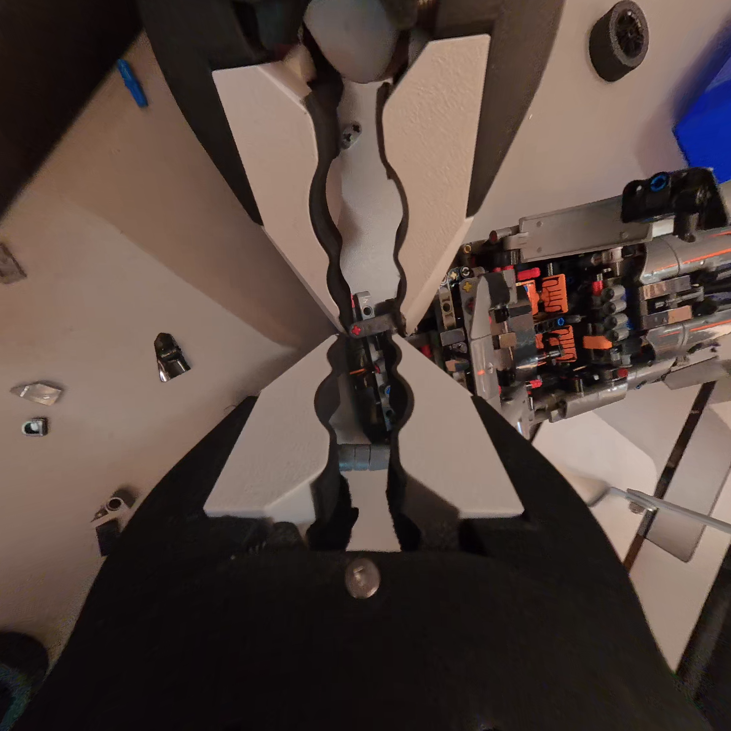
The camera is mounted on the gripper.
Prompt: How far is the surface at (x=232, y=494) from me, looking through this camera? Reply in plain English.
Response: 66 millimetres, roughly.

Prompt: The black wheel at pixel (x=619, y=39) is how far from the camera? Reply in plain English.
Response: Looks like 221 millimetres.

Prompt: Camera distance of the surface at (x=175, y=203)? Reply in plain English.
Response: Depth: 151 millimetres.

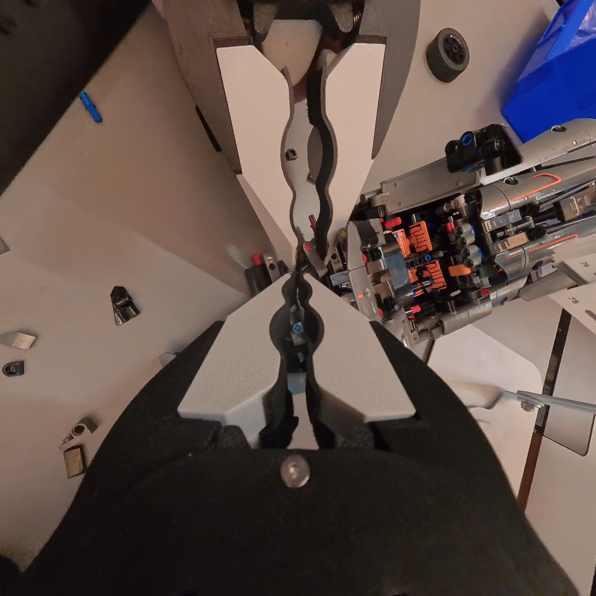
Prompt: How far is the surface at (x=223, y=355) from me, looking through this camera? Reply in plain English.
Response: 80 millimetres, roughly.

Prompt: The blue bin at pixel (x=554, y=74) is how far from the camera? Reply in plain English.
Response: Looks like 236 millimetres.

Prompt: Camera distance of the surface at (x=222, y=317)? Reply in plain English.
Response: Depth: 180 millimetres.

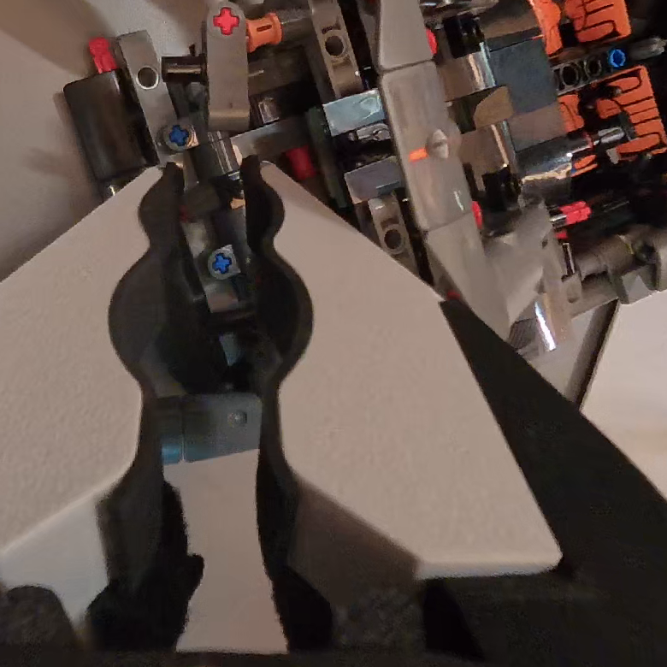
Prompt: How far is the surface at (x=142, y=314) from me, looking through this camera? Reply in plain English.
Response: 98 millimetres, roughly.

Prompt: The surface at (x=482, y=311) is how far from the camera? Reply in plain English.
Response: Looks like 115 millimetres.

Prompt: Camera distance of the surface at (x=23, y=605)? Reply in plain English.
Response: Depth: 59 millimetres.

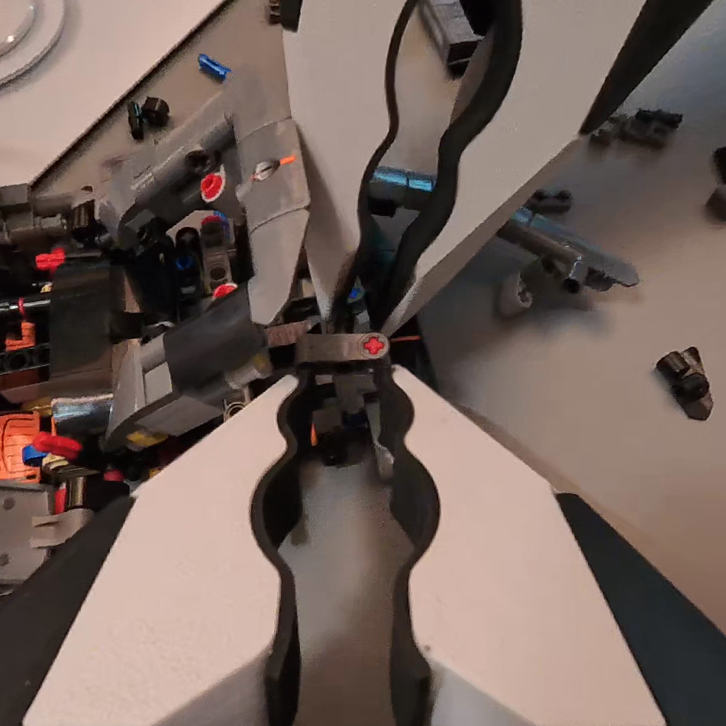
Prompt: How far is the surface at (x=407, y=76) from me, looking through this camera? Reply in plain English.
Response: 274 millimetres, roughly.

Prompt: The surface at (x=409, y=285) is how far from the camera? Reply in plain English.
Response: Looks like 151 millimetres.

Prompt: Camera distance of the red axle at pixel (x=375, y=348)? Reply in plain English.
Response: Depth: 146 millimetres.

